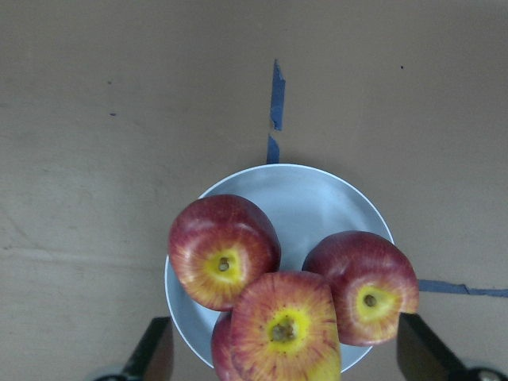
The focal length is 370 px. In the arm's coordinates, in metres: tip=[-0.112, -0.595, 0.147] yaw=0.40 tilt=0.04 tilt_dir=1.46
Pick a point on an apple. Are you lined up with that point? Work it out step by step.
Apple: pixel (371, 277)
Where the gripper would land: (278, 303)
Error right in the image ≈ 0.062 m
Error up in the image ≈ -0.003 m
Image right, in the arm's axes = (cos(yaw), sin(yaw)) = (cos(0.40), sin(0.40)) = (0.921, 0.389)
Image up, in the arm's axes = (-sin(yaw), cos(yaw)) = (-0.389, 0.921)
Move = error right × image right + error up × image up = 0.062 × (0.921, 0.389) + (-0.003) × (-0.389, 0.921) = (0.058, 0.021) m
Target = tip + move = (-0.112, -0.595) + (0.058, 0.021) = (-0.054, -0.574) m
Length of the move = √(0.058² + 0.021²) = 0.062 m
Lined up (within 0.02 m)? 0.062 ≥ 0.02, so no
